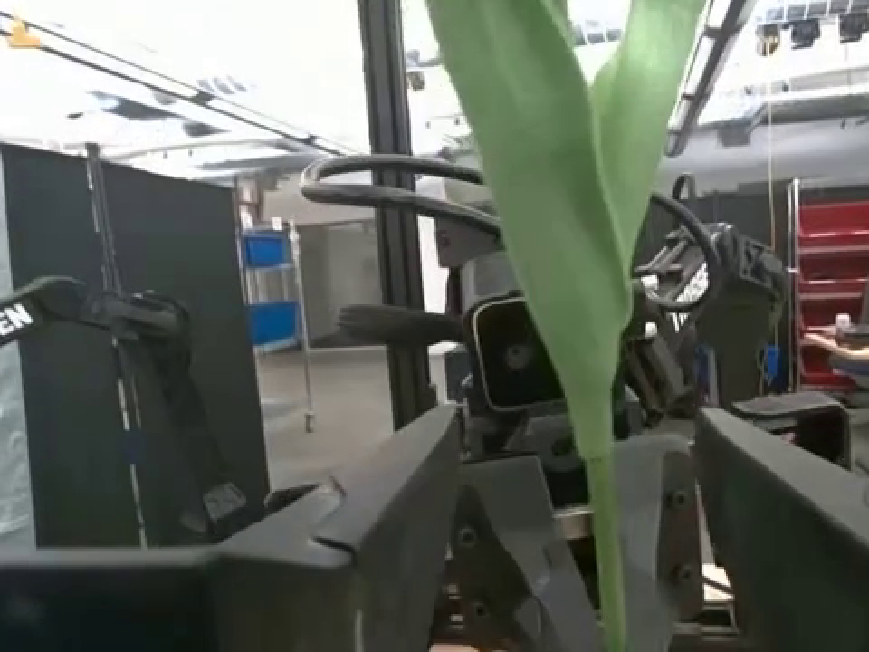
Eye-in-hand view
> Starting from the current fingertip position, how should the arm move in the gripper frame to reach the leaf @ (x=549, y=200)?
Options: left 0.01m, then up 0.04m, then forward 0.02m | left 0.01m, then down 0.04m, then forward 0.02m
left 0.01m, then up 0.04m, then forward 0.02m
